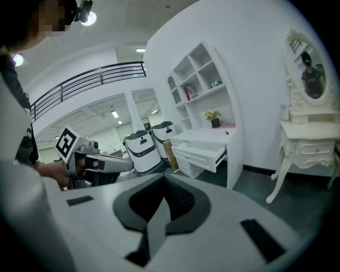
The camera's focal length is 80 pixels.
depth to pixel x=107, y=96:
73.7 inches.
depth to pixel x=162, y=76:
74.2 inches.
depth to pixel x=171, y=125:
77.9 inches.
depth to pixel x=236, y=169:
30.9 inches.
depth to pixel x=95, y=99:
67.7 inches.
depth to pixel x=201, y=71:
34.0 inches.
